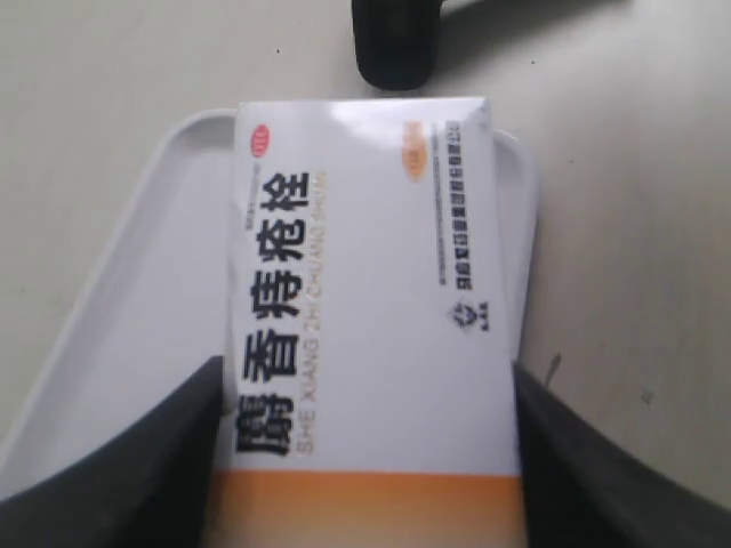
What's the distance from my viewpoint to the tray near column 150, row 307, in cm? 26.2 cm
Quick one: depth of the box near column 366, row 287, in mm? 105 mm
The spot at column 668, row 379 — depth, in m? 0.201 m
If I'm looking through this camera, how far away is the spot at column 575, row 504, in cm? 7.7 cm
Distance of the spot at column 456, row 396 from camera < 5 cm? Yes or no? No
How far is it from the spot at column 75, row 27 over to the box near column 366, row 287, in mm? 382 mm
